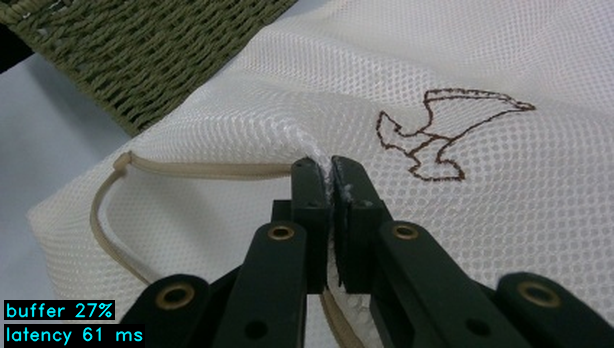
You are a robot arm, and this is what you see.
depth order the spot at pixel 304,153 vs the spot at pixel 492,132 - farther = the spot at pixel 492,132
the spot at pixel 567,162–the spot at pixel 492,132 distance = 35 mm
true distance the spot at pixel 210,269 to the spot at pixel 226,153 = 84 mm
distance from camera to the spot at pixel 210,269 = 187 mm
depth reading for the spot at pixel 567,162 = 149 mm
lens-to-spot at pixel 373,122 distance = 172 mm
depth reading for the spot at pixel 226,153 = 138 mm
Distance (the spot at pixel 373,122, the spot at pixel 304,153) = 71 mm
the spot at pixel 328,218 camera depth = 80 mm
